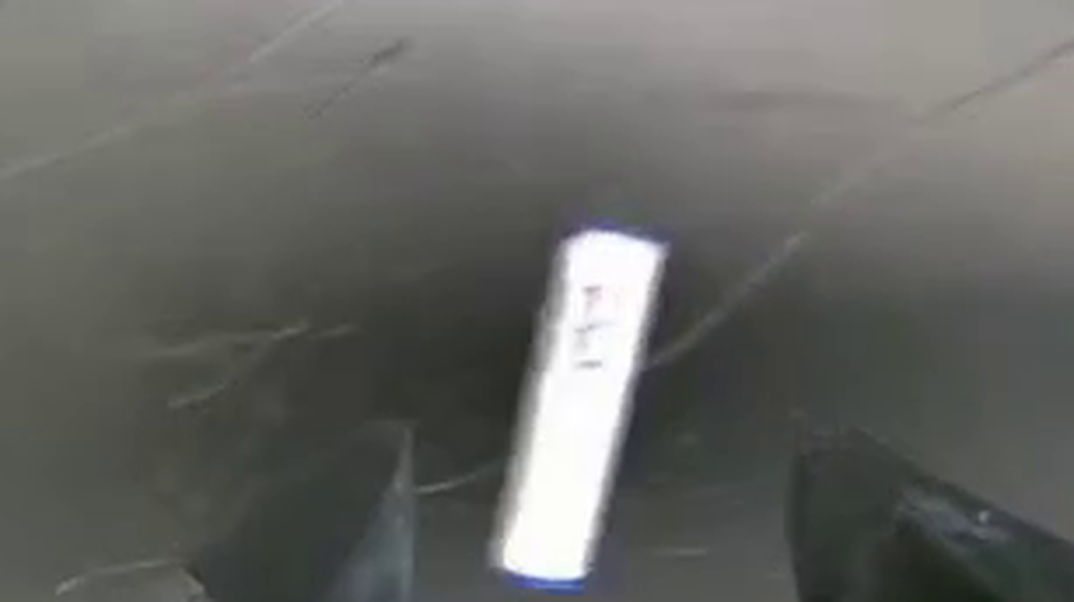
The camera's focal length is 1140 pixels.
In reality, the slim battery @ (x=596, y=320) is 1.3cm wide.
The longest measurement of the slim battery @ (x=596, y=320) is around 4.3cm.
From the viewpoint of this photo, the slim battery @ (x=596, y=320) is 13.1cm away.
